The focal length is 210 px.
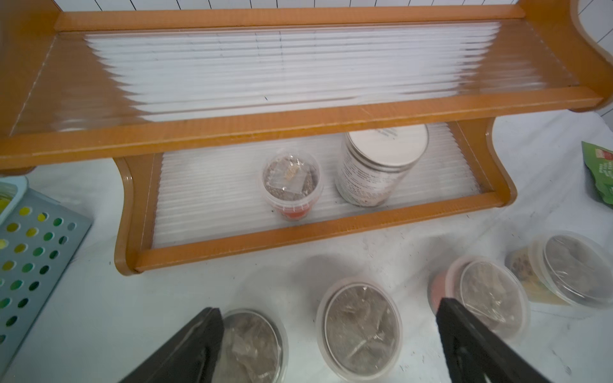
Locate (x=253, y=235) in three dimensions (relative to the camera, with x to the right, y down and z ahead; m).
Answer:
(-0.074, 0.048, 0.257)

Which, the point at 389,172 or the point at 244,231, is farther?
the point at 244,231

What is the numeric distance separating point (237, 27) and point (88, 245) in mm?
285

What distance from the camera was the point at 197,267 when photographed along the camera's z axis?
0.830 feet

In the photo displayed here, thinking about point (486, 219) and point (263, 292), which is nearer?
point (263, 292)

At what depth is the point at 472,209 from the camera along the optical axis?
29.5cm

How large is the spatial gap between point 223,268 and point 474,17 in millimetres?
383

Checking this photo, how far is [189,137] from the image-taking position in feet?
0.462

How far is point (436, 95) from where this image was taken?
0.598ft

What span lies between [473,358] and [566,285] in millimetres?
271

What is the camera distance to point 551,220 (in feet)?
1.055

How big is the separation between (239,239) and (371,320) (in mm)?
162

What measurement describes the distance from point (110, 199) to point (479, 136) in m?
0.521

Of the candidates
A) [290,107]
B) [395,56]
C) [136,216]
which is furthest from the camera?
[136,216]

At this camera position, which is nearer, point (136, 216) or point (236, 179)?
point (136, 216)

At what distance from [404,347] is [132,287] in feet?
1.020

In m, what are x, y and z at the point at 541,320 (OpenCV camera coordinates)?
(0.280, 0.149, 0.265)

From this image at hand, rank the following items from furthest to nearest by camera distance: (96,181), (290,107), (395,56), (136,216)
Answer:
(96,181), (136,216), (395,56), (290,107)

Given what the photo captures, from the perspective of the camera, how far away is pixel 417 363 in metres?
0.235

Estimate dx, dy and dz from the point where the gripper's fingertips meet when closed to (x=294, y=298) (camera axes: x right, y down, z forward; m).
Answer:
(-0.024, 0.065, 0.154)

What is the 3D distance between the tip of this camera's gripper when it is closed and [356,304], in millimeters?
122

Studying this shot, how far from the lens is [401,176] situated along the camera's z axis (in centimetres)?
22.0

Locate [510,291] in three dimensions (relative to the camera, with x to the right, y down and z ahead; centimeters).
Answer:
(19.5, 9.3, 21.4)

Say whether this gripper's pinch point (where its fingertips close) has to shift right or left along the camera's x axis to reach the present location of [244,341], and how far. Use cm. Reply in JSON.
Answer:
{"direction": "left", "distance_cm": 6.0}

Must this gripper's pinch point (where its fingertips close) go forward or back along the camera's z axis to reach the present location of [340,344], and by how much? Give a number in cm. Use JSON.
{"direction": "forward", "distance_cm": 9.0}

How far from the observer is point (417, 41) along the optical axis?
0.696 feet

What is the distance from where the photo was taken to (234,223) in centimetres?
27.6
